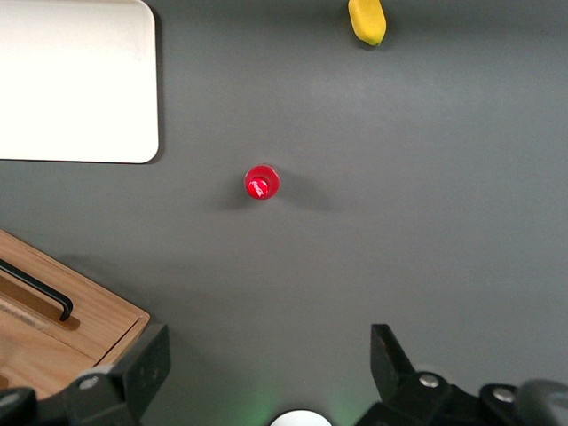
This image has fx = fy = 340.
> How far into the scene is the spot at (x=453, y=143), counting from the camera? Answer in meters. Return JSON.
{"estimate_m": 0.619}
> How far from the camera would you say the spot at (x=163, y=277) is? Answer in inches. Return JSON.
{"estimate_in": 25.8}
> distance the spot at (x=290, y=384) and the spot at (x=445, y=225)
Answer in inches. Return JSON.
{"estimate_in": 17.6}
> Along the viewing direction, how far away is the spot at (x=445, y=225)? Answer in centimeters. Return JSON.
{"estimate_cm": 64.8}
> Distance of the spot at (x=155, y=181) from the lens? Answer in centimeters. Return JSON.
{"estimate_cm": 62.0}
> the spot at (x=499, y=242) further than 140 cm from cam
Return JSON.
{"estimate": false}
